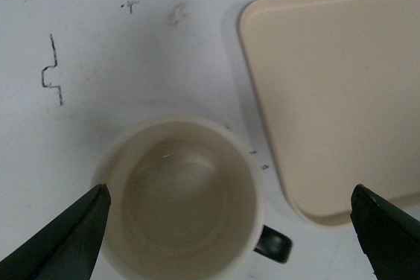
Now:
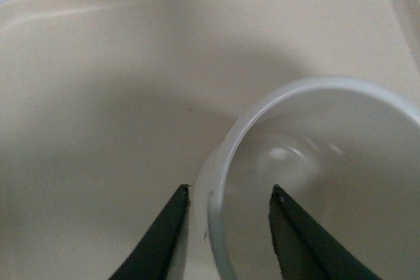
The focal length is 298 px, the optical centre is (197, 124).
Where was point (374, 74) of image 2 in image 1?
out of view
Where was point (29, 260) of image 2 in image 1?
[292, 152]
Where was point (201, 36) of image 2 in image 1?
[372, 26]
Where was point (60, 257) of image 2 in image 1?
[309, 152]
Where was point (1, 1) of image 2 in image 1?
[249, 1]
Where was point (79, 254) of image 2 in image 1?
[319, 151]
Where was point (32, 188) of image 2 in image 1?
[287, 111]
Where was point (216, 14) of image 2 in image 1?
[380, 13]
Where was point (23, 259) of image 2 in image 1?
[288, 151]
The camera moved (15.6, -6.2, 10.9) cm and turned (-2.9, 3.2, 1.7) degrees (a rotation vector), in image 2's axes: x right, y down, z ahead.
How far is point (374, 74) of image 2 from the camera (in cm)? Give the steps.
Same point in image 1: out of view, so can't triangulate
Depth by eye ≈ 20.2 cm
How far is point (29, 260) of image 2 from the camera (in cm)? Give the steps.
Same point in image 1: (292, 152)
Lens distortion: small
Corrected for the turn = (292, 152) rotated by (2.9, -3.2, -1.7) degrees = (274, 134)
Disparity in x = 274 - 29 = 245 px
Pixels from centre = 274 - 197 = 77 px
Depth = (focal length * move right - pixels from centre * move ahead) / disparity = (298 * 15.6 - 77 * 10.9) / 245 = (4648.8 - 839.3) / 245 = 3809.5 / 245 = 15.5 cm
